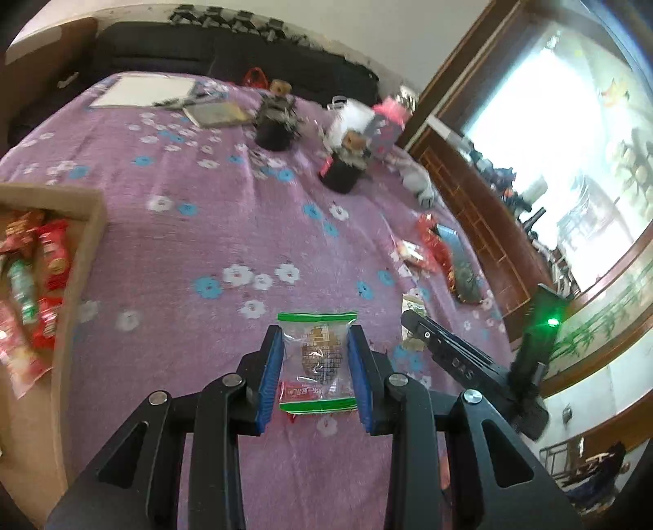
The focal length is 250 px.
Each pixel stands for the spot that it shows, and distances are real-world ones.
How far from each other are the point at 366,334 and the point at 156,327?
193mm

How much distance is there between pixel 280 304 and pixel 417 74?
1.950 m

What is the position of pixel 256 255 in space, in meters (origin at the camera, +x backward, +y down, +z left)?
(-0.240, -0.012, 0.056)

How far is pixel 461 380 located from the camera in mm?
149

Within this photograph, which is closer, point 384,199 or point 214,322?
point 214,322

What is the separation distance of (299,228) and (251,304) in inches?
4.46

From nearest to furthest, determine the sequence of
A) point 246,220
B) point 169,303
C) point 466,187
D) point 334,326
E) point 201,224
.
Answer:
1. point 334,326
2. point 169,303
3. point 201,224
4. point 246,220
5. point 466,187

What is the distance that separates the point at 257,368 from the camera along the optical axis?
83 millimetres

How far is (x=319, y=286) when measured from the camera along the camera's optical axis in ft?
0.828

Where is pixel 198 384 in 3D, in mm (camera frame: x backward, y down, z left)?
(-151, 83, 83)

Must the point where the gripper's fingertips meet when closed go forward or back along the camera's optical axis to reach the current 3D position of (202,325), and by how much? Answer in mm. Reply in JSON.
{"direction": "forward", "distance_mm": 48}

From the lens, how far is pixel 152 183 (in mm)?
225

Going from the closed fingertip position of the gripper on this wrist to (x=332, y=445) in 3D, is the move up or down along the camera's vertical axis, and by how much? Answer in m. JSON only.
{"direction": "down", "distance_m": 0.108}

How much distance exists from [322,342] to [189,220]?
177mm

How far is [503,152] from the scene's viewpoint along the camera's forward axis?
1.037m

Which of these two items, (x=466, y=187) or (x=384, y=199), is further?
(x=466, y=187)

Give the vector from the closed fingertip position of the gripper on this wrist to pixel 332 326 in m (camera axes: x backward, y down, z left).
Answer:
(-0.015, 0.000, -0.011)

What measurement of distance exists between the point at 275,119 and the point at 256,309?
0.284 meters

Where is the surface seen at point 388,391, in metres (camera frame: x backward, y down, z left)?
(-0.074, 0.041, -0.025)

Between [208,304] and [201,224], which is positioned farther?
[201,224]

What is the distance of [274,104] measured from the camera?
0.357m

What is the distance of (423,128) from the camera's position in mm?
1292

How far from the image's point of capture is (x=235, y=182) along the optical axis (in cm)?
28.1

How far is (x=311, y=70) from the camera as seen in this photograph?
110.3cm

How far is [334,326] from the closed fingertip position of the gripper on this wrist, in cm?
1.9

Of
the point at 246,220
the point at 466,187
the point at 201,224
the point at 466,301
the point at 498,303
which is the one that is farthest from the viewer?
the point at 466,187

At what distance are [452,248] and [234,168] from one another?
15.46 inches
